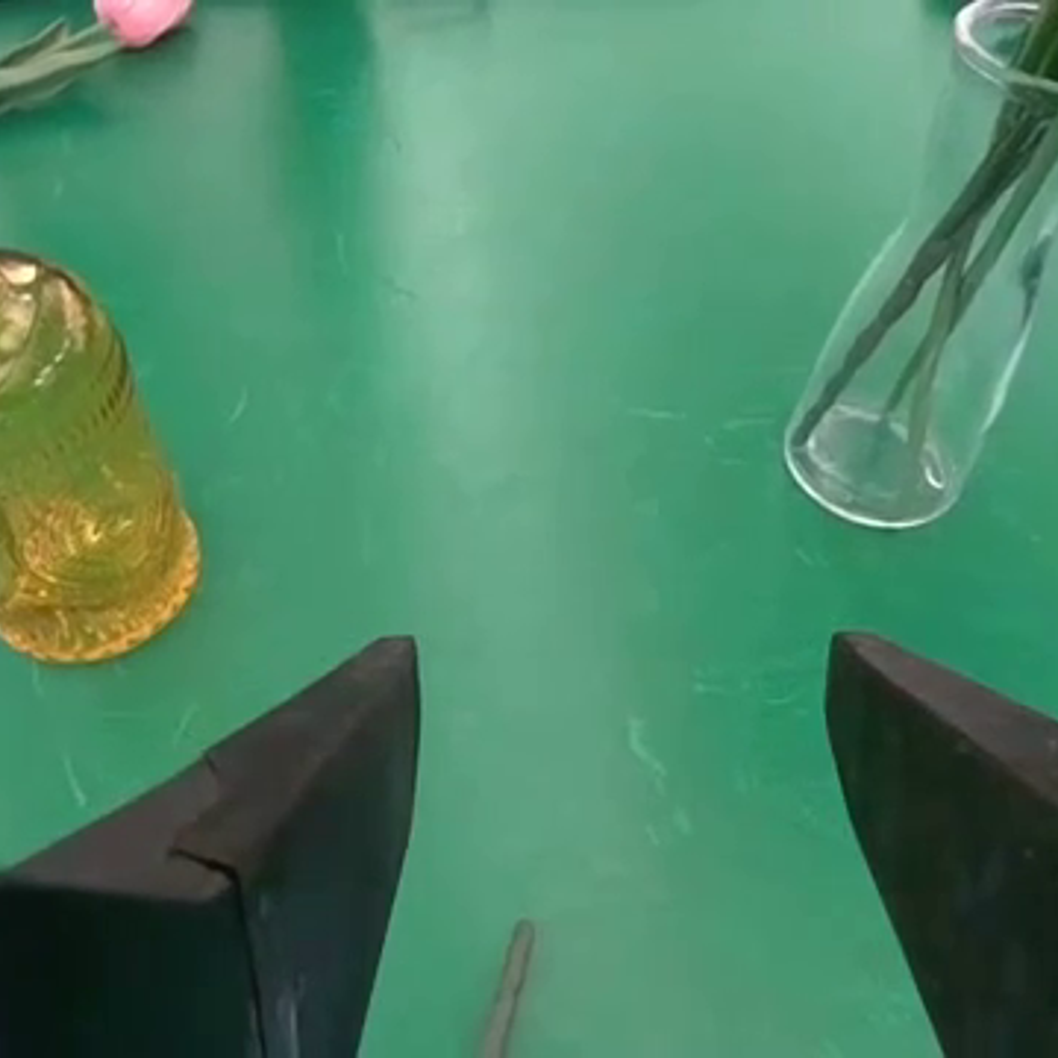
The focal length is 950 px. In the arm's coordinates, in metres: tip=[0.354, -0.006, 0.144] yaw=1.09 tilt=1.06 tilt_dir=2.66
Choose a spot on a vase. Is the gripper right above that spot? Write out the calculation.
Vase: pixel (900, 401)
Going straight down, the gripper lands at: (570, 1010)
Error right in the image ≈ 0.102 m
Error up in the image ≈ 0.156 m
Image right, in the arm's axes = (cos(yaw), sin(yaw)) = (cos(1.09), sin(1.09)) = (0.462, 0.887)
Image up, in the arm's axes = (-sin(yaw), cos(yaw)) = (-0.887, 0.462)
Move = error right × image right + error up × image up = 0.102 × (0.462, 0.887) + 0.156 × (-0.887, 0.462) = (-0.091, 0.163) m
New position = tip + move = (0.354, -0.006) + (-0.091, 0.163) = (0.263, 0.157) m
Distance to move = √((-0.091)² + 0.163²) = 0.187 m
Lined up (within 0.02 m)? 0.187 ≥ 0.02, so no
